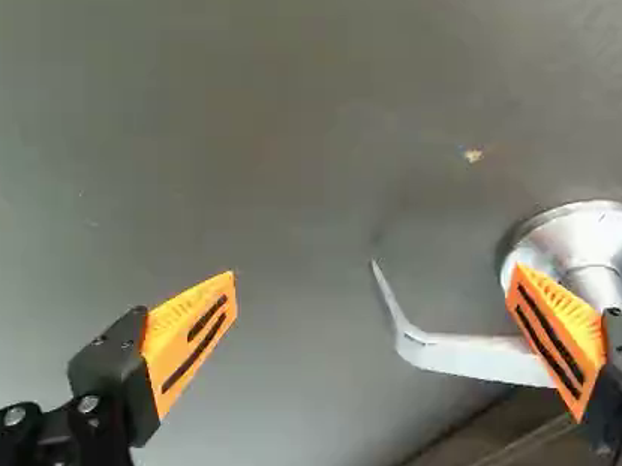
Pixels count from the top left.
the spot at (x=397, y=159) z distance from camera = 19cm
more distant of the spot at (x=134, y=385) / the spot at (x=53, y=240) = The spot at (x=53, y=240)
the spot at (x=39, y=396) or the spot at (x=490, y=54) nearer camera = The spot at (x=490, y=54)
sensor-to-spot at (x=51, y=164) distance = 24cm
